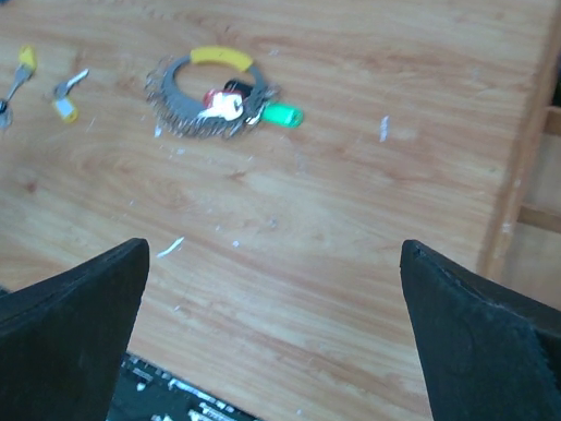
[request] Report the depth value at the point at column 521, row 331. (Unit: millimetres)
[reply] Around 73 mm.
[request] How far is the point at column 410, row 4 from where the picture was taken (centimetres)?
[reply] Its depth is about 44.3 cm.
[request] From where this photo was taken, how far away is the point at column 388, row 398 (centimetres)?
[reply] Estimated at 36.1 cm.
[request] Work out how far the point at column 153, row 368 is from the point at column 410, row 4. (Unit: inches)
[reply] 18.1 in or so.
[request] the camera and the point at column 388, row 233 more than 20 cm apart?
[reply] Yep
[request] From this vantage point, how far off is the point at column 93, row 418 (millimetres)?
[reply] Its depth is about 112 mm.
